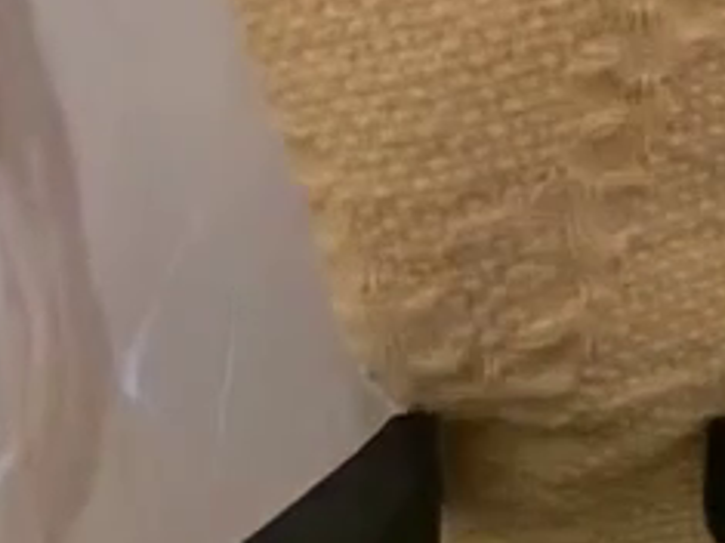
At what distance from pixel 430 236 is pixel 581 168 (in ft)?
0.06

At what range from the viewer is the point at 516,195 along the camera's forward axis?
0.10 metres

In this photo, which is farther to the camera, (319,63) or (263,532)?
(319,63)

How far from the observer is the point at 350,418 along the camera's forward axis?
11.2 centimetres

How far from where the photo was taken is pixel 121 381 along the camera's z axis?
0.386 feet

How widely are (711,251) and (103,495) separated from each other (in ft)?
0.24

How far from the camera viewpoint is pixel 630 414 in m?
0.10

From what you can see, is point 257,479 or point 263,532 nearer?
point 263,532

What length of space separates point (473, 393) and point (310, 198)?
2.7cm

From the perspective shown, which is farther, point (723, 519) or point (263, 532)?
point (723, 519)

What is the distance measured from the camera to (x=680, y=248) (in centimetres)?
9.8

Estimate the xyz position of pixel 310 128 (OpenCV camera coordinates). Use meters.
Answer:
(-0.005, -0.015, 0.104)

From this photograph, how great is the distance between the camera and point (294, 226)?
109mm

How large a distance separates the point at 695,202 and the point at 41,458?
0.08 m

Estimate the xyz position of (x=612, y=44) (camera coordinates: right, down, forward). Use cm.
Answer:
(2.4, -2.2, 9.4)

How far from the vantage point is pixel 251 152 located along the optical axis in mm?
109

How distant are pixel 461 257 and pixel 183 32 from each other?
0.124 feet

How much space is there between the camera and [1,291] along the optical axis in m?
0.12

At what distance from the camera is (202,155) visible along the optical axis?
110 mm

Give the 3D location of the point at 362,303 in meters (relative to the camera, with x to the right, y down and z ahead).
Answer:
(0.000, 0.003, 0.105)
